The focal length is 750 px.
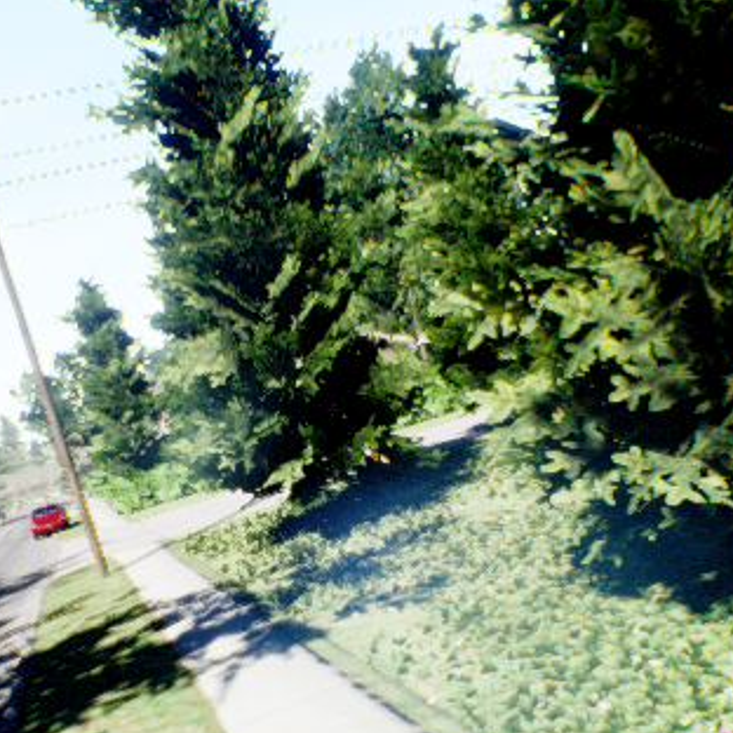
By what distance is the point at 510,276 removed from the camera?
649 centimetres

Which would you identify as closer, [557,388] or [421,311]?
[557,388]

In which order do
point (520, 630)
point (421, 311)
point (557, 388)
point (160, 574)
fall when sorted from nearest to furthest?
1. point (557, 388)
2. point (520, 630)
3. point (160, 574)
4. point (421, 311)

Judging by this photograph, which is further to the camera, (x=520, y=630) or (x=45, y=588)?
(x=45, y=588)

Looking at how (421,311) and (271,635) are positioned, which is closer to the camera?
(271,635)

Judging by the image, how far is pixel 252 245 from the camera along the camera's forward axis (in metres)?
13.6

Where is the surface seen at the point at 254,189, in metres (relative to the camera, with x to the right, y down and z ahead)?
(-2.01, -2.96, 13.60)

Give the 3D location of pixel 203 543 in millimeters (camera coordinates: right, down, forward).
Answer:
(-4041, 4371, 17714)

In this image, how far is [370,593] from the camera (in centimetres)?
924

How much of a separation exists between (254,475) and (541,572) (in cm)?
734

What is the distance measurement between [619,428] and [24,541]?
128 ft

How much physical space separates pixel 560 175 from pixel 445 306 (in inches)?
747

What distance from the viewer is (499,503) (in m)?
13.0

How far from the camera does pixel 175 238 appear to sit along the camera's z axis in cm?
1349

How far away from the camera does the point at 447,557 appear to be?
9.85 meters

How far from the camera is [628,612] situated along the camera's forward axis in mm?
6440

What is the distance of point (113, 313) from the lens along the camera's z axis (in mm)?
39209

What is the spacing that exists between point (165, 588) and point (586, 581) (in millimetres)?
7992

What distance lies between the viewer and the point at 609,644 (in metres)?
5.73

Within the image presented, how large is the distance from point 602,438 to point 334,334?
26.5 ft

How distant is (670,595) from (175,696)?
4688 millimetres

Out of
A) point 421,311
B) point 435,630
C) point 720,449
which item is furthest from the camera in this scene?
point 421,311

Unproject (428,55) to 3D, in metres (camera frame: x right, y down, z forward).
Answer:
(1.70, -9.40, 26.01)
